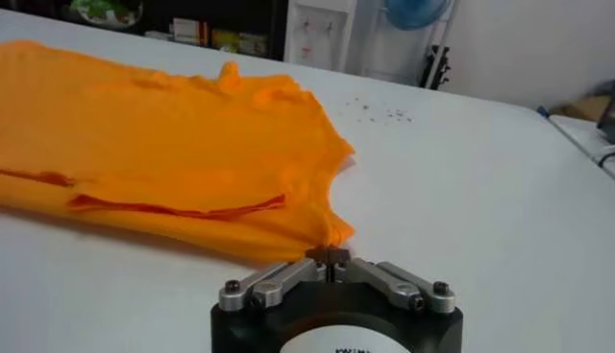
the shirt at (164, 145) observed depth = 13 inches
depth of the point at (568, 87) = 69 inches
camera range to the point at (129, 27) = 67 inches
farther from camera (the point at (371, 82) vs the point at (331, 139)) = the point at (371, 82)
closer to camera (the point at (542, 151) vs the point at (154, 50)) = the point at (542, 151)
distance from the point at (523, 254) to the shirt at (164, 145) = 14 inches
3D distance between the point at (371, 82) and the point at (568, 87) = 70 inches
